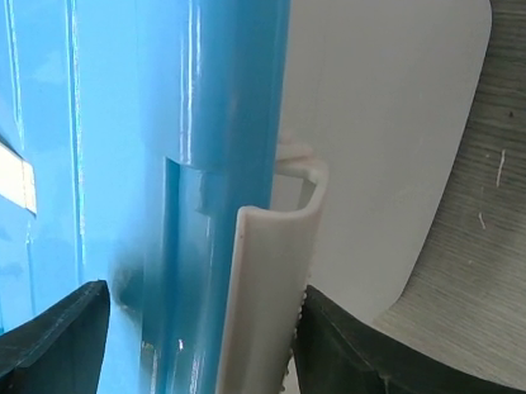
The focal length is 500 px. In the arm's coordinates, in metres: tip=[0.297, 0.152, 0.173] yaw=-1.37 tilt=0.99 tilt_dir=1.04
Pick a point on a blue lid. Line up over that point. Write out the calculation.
Blue lid: pixel (114, 51)
Spot straight below the gripper: (197, 294)
Error right in the image ≈ 0.000 m
Error up in the image ≈ 0.067 m
Image right, in the arm's axes = (cos(yaw), sin(yaw)) = (cos(-1.37), sin(-1.37)) = (0.199, -0.980)
Image up, in the arm's axes = (-sin(yaw), cos(yaw)) = (0.980, 0.199)
Move = error right * image right + error up * image up = 0.000 * (0.199, -0.980) + 0.067 * (0.980, 0.199) = (0.066, 0.013) m
New position = tip + move = (0.297, 0.152) + (0.066, 0.013) = (0.363, 0.165) m
Length of the move = sqrt(0.066^2 + 0.013^2) = 0.067 m
Lined up to begin with (within 0.02 m)? 0.067 >= 0.02, so no
